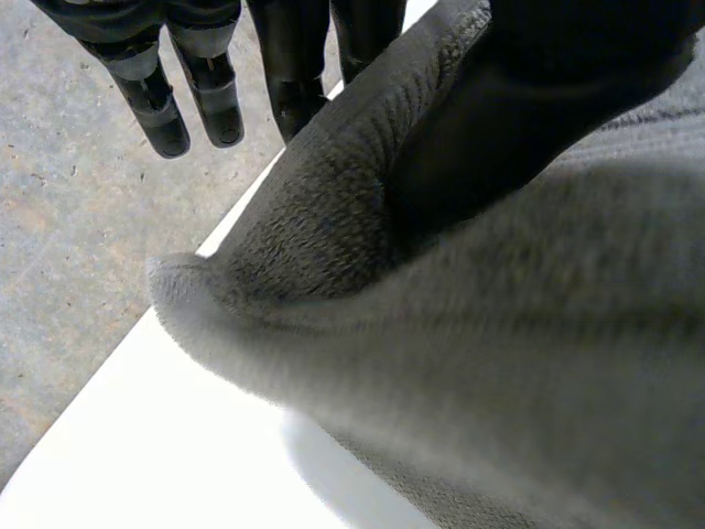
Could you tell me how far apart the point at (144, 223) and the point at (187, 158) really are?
approximately 9.1 cm

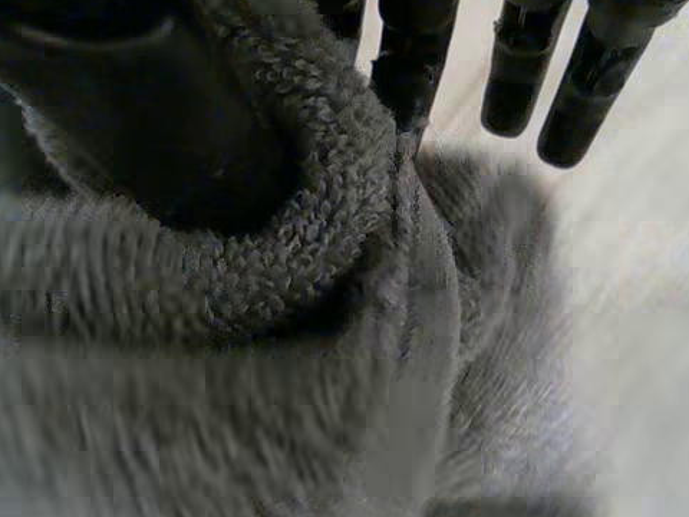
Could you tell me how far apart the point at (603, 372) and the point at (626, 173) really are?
approximately 20.9 cm

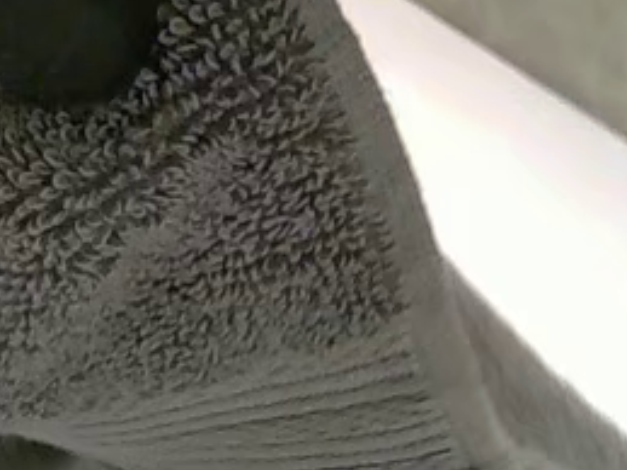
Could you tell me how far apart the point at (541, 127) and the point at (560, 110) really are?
approximately 4.1 cm

